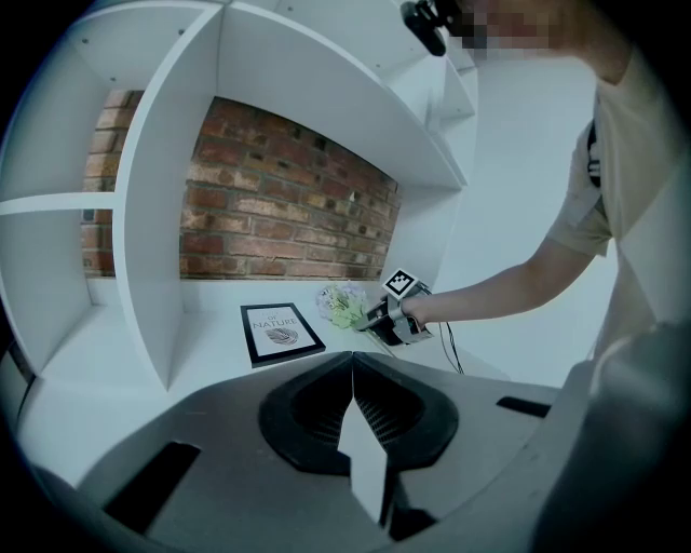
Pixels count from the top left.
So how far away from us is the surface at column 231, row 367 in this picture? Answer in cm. 22.0
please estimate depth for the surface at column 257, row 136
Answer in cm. 31.2
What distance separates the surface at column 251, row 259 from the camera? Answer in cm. 42.8
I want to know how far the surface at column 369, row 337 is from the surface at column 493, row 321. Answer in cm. 40.5
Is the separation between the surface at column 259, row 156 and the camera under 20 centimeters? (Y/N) N
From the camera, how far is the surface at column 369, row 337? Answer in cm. 42.3
